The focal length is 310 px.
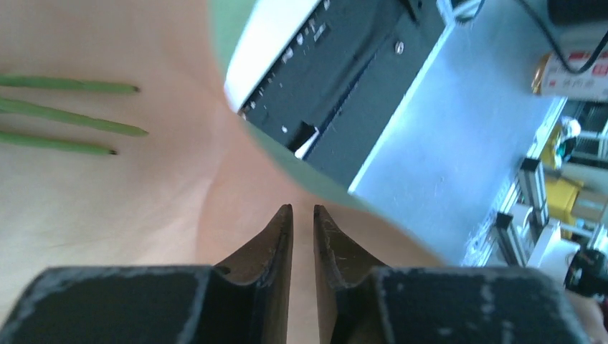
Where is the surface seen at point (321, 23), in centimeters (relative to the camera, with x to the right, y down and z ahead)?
(1.1, -10.3, 21.0)

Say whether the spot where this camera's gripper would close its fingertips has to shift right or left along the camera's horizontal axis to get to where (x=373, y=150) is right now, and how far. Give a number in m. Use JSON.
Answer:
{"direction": "right", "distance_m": 0.063}

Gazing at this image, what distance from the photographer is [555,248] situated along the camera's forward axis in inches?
27.35

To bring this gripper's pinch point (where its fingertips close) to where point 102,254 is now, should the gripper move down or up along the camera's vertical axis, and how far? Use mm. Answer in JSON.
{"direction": "down", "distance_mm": 25}

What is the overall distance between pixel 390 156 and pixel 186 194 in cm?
19.9

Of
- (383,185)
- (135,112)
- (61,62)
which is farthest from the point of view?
(383,185)

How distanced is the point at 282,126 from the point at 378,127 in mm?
104

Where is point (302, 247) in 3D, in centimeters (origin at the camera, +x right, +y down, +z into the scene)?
(-0.2, 6.2, 25.6)

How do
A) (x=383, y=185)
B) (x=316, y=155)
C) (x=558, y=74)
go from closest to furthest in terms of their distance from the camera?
(x=316, y=155), (x=383, y=185), (x=558, y=74)

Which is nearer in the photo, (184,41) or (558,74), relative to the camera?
(184,41)

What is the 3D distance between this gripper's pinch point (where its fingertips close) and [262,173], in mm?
70

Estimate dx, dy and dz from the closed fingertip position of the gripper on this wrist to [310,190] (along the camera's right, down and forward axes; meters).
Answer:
(0.005, -0.004, 0.096)

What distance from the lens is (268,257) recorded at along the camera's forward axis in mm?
83

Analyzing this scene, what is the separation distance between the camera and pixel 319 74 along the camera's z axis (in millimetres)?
220

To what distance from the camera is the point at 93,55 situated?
138 millimetres

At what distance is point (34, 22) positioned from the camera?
0.404 ft

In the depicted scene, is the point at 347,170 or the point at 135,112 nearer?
the point at 135,112

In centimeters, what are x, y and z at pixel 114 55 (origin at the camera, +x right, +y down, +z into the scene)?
(-9.0, -5.5, 14.3)

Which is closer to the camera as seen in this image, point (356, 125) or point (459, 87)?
point (356, 125)

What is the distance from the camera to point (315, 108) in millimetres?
226

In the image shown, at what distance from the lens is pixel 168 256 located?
18.4cm

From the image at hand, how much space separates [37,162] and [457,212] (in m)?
0.465

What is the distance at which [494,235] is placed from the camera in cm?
58.6

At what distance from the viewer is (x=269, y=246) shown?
91 millimetres

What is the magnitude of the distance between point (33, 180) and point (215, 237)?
99 mm

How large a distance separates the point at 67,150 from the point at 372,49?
21.5 centimetres

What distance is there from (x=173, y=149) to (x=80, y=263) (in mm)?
74
